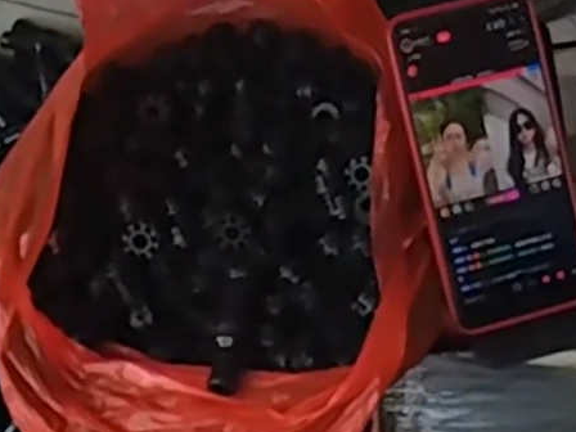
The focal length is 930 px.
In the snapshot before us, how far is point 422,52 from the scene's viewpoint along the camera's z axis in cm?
45.3

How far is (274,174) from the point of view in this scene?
1.645ft

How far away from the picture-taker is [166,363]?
0.45 meters

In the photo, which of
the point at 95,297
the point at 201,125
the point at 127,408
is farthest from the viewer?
the point at 201,125

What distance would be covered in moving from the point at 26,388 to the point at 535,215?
0.846 ft

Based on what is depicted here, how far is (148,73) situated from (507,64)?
0.21 metres

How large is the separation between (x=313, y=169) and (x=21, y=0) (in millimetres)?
316

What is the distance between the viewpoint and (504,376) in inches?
18.95

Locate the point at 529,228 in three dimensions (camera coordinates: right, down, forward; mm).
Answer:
(122, 6, 468)

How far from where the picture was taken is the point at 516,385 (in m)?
0.48

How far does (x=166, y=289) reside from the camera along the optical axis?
479 mm

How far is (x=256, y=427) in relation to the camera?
0.43 meters

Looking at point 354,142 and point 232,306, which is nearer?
point 232,306

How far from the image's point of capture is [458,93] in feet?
1.50

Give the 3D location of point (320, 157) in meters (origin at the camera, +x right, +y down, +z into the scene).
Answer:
(0.018, -0.032, 0.506)

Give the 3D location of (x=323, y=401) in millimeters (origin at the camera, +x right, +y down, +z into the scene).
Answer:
(16, 84, 428)

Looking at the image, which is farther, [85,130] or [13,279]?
[85,130]

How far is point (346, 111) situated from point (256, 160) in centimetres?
5.9

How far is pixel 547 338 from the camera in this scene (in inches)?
19.64

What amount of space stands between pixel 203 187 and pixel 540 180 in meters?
0.18

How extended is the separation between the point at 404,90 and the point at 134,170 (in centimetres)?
15.5

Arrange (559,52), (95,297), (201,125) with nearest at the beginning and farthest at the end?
1. (95,297)
2. (201,125)
3. (559,52)
